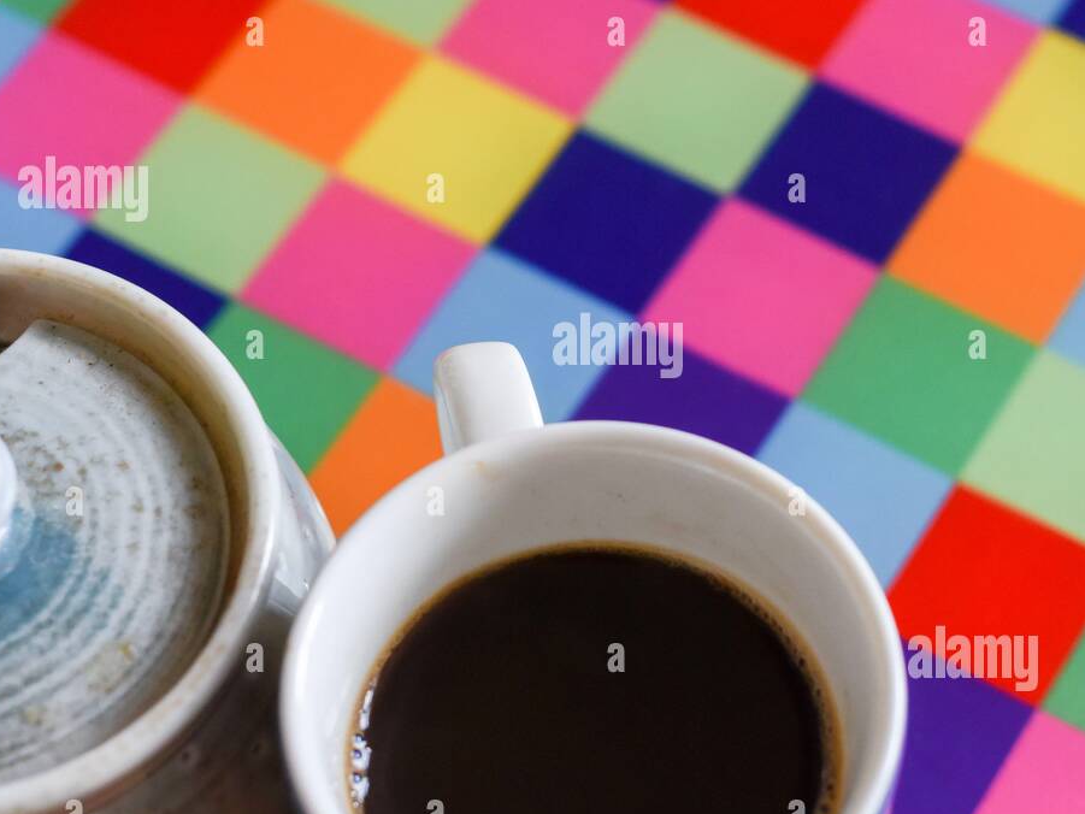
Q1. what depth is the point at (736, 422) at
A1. That's 48.8 centimeters.

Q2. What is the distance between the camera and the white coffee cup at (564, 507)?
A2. Depth: 38.7 centimeters.

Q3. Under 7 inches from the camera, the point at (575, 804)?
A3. nope

